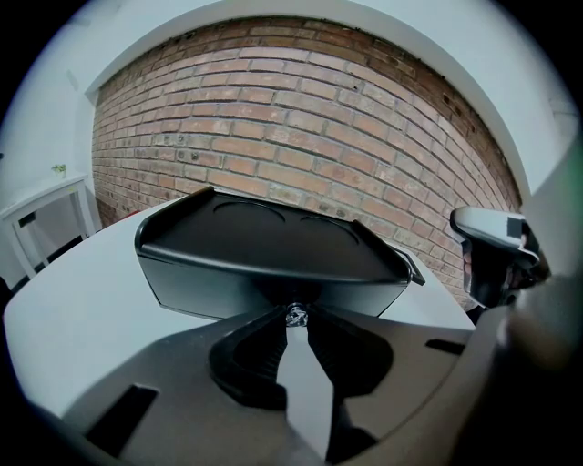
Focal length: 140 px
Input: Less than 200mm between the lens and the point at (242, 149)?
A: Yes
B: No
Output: B: No
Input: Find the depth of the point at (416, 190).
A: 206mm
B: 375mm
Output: B: 375mm
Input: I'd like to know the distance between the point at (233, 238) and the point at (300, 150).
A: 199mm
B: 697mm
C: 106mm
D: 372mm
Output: D: 372mm
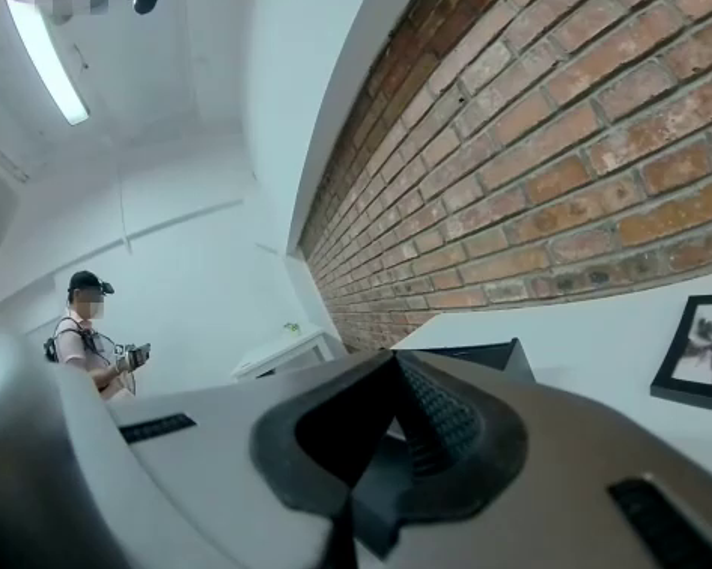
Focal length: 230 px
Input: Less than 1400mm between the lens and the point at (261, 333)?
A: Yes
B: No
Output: B: No
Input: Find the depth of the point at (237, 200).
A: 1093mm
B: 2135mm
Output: B: 2135mm
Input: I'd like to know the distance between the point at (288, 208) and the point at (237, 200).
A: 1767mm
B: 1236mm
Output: B: 1236mm
